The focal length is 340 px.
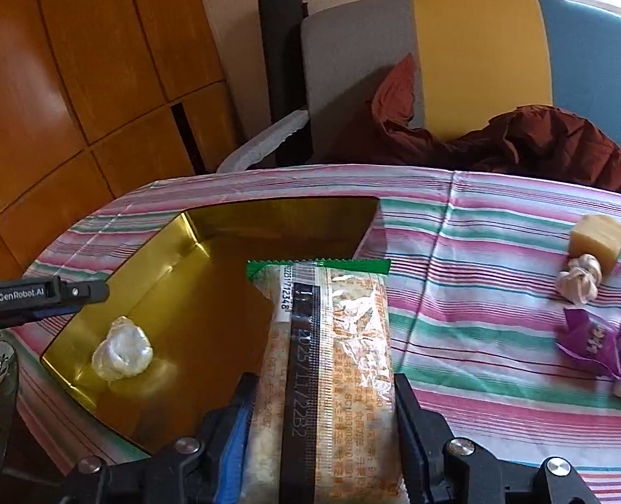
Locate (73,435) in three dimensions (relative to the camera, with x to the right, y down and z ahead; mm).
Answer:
(-231, 166, 228)

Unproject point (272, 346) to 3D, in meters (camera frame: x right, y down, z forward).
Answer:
(-0.012, 0.030, 0.105)

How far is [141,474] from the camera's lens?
62 millimetres

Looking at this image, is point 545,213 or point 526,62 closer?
point 545,213

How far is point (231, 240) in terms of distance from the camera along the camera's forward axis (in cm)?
43.0

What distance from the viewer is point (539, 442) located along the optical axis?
5.67 inches

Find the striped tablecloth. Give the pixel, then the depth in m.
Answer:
(489,404), 0.177 m

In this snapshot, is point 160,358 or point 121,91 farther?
point 121,91

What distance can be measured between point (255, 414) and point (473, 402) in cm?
16.0

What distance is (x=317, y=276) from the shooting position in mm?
125

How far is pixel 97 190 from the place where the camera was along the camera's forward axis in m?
0.905

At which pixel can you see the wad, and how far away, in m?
(121, 356), 0.262 m

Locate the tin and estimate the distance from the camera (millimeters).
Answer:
(226, 232), 435 millimeters

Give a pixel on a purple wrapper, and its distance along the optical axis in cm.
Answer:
(589, 342), 15.9 cm

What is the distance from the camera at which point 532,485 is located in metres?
0.053

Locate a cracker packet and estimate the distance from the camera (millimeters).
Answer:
(331, 381), 95 millimeters

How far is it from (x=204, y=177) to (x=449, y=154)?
1.718 ft

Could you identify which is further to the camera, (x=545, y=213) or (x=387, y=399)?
(x=545, y=213)

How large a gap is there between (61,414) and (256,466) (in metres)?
0.322

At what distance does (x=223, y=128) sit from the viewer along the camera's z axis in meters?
1.389

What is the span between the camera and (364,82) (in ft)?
3.066

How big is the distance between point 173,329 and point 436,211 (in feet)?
1.044
